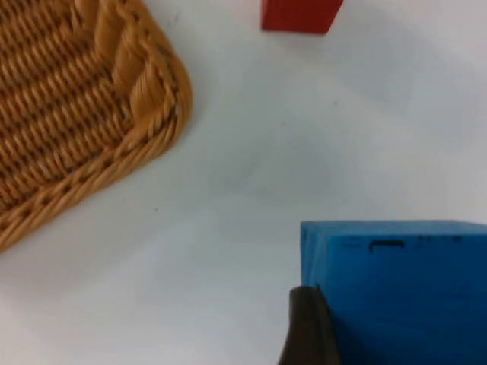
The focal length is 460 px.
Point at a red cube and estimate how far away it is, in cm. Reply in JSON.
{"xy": [300, 15], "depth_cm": 31.5}
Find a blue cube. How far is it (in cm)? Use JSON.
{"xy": [396, 289], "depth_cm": 10.3}
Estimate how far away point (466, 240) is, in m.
0.103
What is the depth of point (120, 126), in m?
0.299
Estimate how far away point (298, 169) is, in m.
0.317
